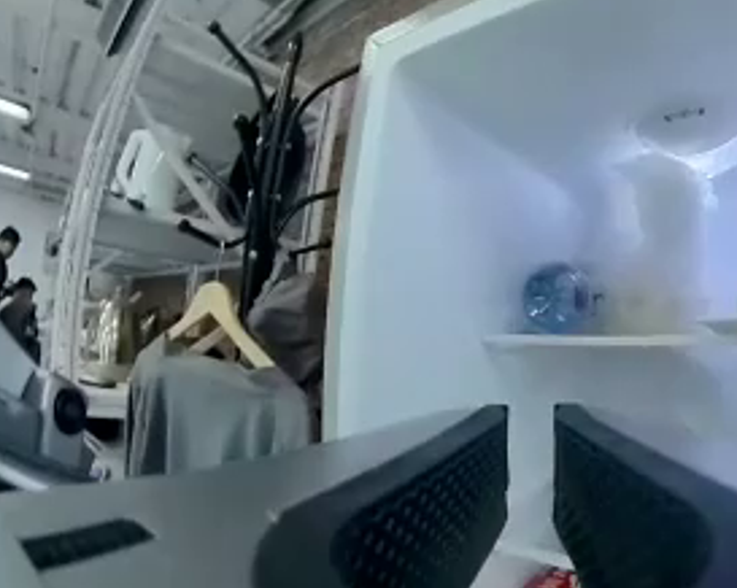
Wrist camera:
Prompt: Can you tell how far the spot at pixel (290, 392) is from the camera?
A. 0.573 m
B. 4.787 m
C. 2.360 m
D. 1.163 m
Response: A

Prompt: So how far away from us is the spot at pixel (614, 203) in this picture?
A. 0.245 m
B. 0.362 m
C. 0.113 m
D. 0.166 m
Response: B

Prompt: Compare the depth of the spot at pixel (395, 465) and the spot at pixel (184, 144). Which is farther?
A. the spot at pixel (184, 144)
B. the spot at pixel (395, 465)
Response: A

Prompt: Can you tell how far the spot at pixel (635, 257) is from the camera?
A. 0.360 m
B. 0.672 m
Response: A

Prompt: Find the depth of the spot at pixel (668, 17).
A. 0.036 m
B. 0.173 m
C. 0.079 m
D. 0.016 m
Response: B

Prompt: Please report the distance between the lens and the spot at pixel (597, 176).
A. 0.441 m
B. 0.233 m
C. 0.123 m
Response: A

